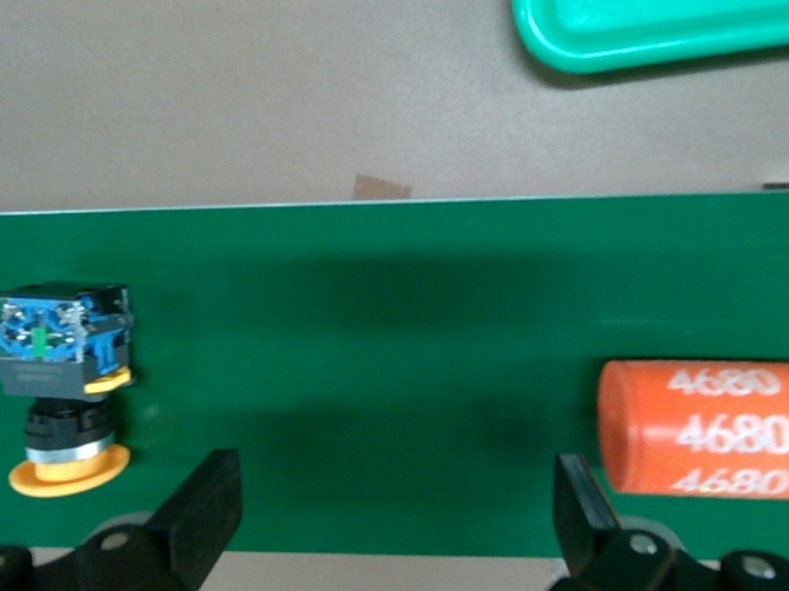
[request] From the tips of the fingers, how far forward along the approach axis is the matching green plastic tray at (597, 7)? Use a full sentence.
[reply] Only counting the approach direction, the matching green plastic tray at (597, 7) is forward of the fingertip plane by 106 millimeters.
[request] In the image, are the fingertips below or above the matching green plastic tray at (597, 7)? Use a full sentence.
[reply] The fingertips appear below the matching green plastic tray at (597, 7) in the image.
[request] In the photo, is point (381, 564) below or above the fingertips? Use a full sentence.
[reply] In the photo, point (381, 564) is below the fingertips.
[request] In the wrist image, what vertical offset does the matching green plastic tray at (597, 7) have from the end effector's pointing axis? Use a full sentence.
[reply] In the gripper's frame, the matching green plastic tray at (597, 7) sits relative to its pointing line, up or down, at 174 millimeters up.
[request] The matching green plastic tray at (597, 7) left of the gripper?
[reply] no
